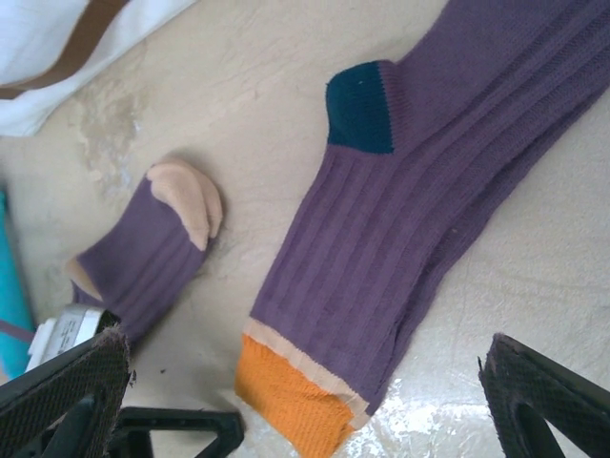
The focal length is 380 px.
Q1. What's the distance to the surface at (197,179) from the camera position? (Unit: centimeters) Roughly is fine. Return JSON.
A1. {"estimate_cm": 24}

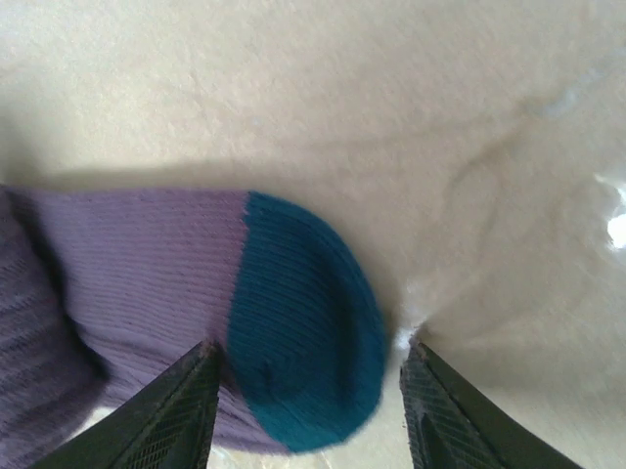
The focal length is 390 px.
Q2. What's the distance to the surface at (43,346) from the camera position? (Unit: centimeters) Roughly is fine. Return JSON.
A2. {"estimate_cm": 12}

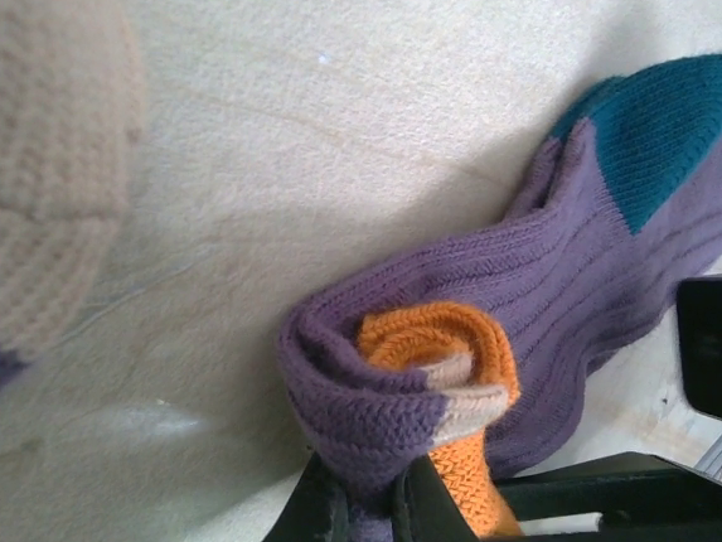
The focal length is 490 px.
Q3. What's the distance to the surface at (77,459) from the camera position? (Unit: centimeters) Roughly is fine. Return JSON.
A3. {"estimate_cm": 7}

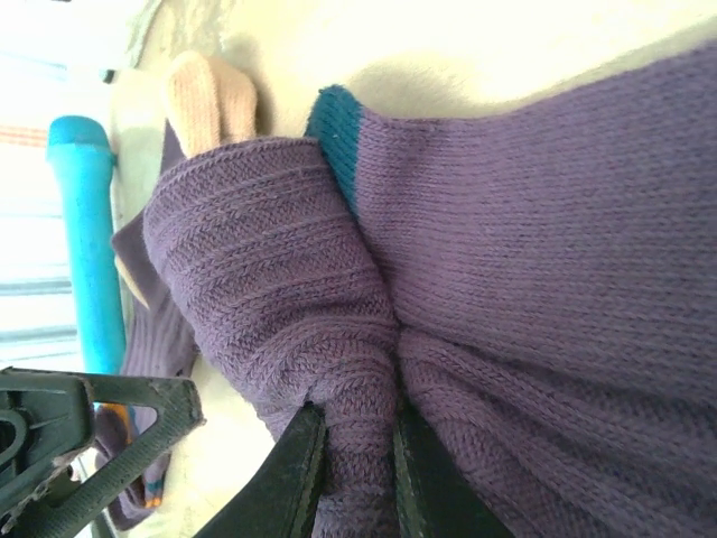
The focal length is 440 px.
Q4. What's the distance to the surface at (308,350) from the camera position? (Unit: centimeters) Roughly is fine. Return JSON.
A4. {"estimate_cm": 9}

